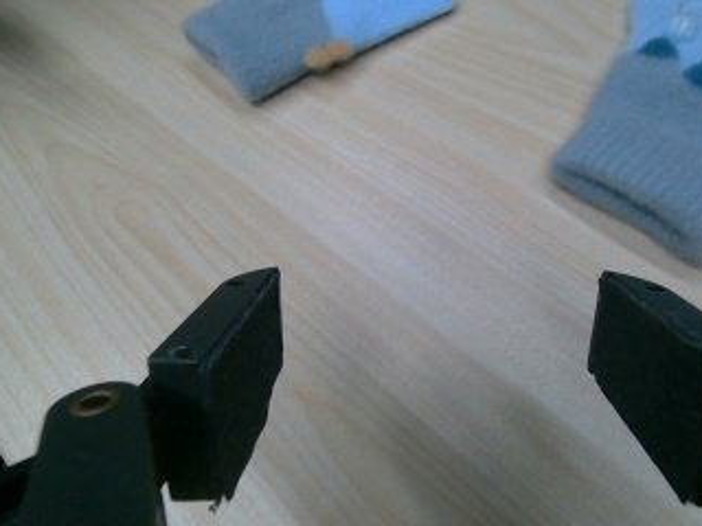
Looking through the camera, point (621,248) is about 14.0 centimeters away.
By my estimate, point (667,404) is 6.8 centimeters from the camera.
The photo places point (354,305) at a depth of 14.6 centimeters.
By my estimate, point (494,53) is 19.2 centimeters from the camera.
